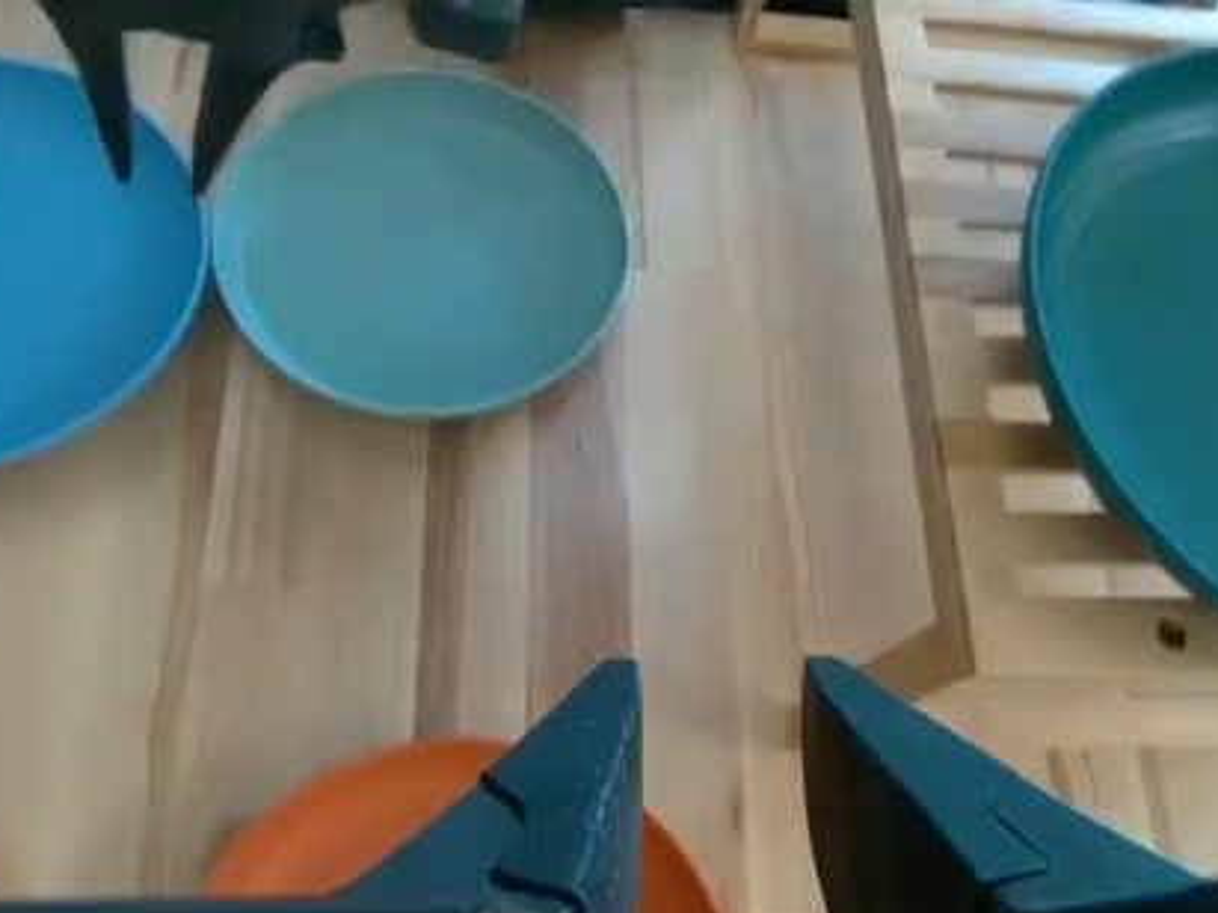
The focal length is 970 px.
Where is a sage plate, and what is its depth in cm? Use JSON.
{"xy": [419, 238], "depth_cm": 45.4}
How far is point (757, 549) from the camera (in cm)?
42.8
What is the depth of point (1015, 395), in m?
0.27
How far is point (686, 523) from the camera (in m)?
0.43
